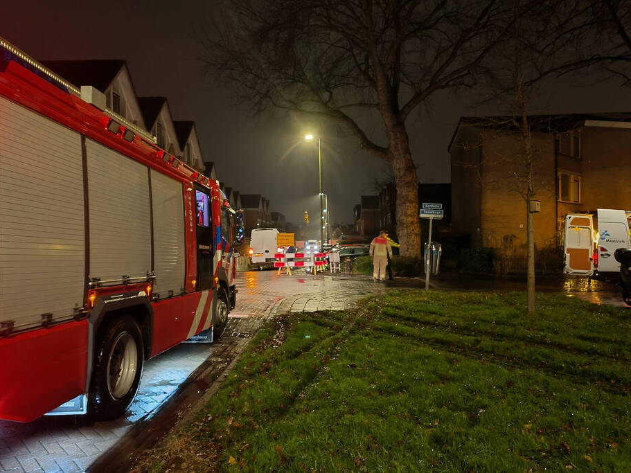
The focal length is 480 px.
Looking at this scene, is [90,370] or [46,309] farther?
[90,370]

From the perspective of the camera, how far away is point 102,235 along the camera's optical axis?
4.10 meters

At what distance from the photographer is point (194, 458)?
3.56m

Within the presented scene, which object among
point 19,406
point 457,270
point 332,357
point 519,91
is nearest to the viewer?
point 19,406

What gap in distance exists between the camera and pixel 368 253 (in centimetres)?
2854

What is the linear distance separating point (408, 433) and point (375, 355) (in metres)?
2.54

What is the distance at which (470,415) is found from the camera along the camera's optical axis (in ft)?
13.6

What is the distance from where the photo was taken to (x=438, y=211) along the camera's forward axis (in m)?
13.4

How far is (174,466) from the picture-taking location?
3450 mm

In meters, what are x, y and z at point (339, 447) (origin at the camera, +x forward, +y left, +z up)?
(3.53, -0.17, -1.56)

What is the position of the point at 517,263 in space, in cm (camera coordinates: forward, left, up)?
(2559, -1078, -144)

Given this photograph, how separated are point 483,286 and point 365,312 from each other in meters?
8.61

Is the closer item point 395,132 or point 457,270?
point 395,132

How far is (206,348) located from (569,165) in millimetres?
27470

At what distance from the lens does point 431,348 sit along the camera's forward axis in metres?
6.71

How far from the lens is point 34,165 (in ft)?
10.7

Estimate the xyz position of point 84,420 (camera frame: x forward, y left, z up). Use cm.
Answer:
(433, 211, -169)

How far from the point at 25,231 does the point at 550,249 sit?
2662cm

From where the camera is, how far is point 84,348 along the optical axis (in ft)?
12.5

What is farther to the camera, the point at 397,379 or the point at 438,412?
the point at 397,379

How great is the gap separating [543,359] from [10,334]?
19.2 ft

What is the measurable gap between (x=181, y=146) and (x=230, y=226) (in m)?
27.0

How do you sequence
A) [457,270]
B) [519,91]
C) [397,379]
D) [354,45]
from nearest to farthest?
[397,379]
[519,91]
[354,45]
[457,270]
